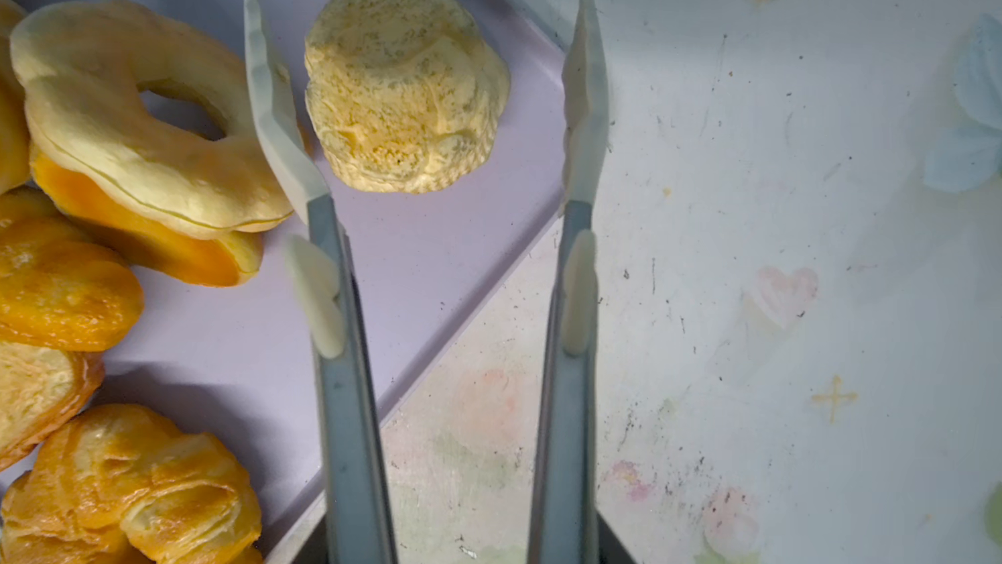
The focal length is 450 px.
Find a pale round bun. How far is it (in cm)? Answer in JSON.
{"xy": [401, 85], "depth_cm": 18.2}
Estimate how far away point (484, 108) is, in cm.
18.8
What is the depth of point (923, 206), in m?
0.243
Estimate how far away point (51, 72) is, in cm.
14.4
